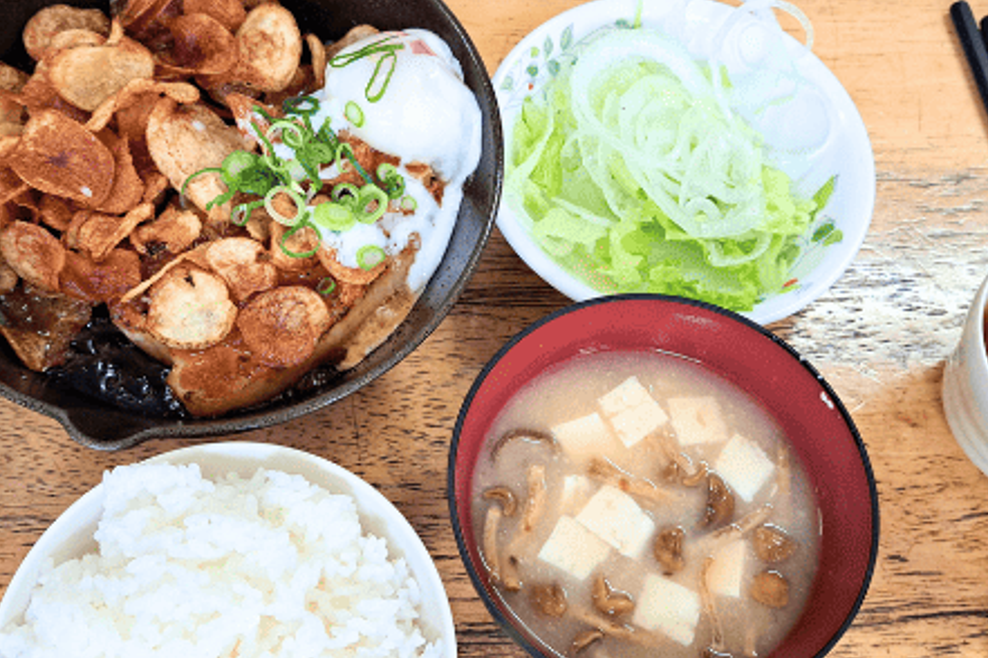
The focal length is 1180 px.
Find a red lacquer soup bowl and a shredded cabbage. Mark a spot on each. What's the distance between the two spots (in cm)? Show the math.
Red lacquer soup bowl: pixel (767, 390), depth ≈ 33.1 cm
Shredded cabbage: pixel (659, 175), depth ≈ 36.3 cm
Gap across the image ≈ 7.1 cm
Depth gap = 36.3 - 33.1 = 3.2 cm
Straight-line distance = sqrt(gap across the image^2 + depth gap^2) = sqrt(7.1^2 + 3.2^2) = 7.8 cm
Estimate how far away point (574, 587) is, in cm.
32.7
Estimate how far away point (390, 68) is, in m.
0.310
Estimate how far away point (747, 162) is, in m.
0.362
